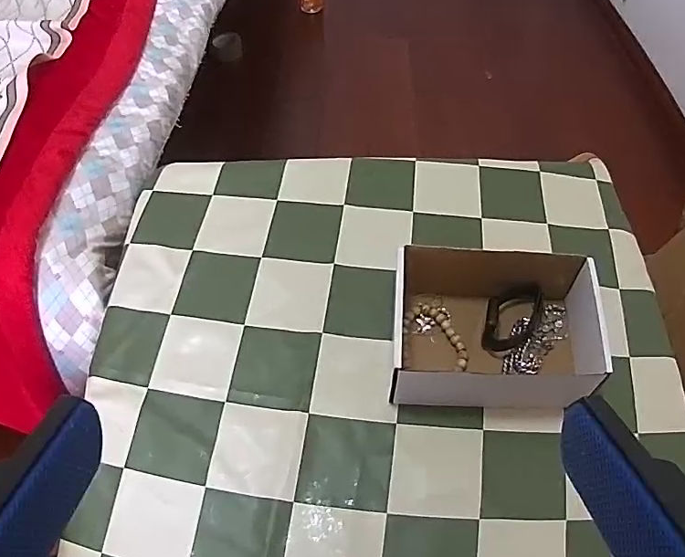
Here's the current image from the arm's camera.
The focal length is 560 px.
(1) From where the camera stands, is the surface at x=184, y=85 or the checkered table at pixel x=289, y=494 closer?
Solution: The checkered table at pixel x=289, y=494.
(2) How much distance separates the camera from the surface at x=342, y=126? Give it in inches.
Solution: About 53.6 inches.
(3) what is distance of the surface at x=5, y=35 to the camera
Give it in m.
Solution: About 0.767 metres.
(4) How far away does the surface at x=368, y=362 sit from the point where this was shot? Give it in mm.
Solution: About 507 millimetres.
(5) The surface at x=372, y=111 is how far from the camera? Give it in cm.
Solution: About 139.0 centimetres.
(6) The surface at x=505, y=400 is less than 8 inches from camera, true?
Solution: No.
